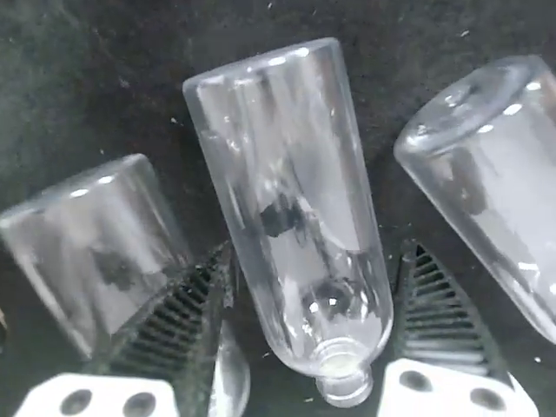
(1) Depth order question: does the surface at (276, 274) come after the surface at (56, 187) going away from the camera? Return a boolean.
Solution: false
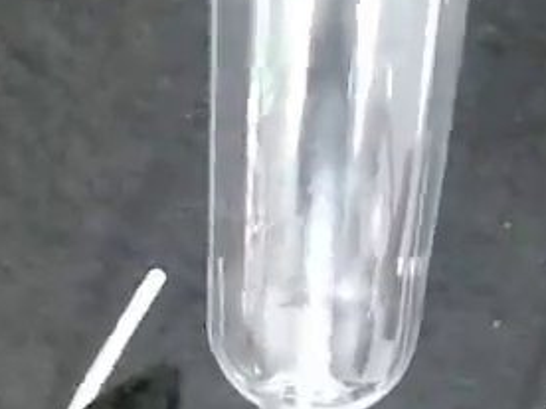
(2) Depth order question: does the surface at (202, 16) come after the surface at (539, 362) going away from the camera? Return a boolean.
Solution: false
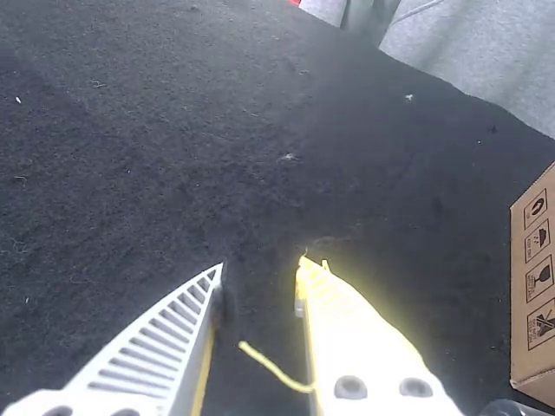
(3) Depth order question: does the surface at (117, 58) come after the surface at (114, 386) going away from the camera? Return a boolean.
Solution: true
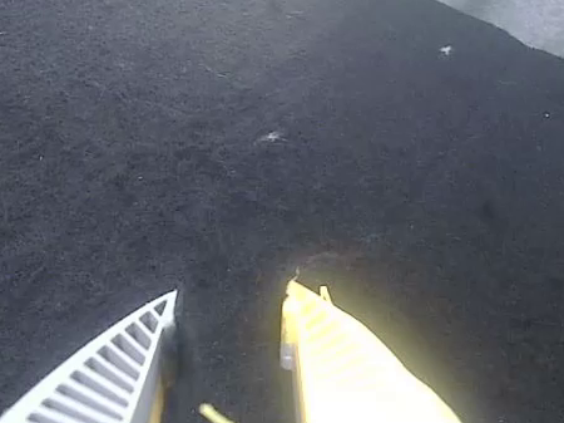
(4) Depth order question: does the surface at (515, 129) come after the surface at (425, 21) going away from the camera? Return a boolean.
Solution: false
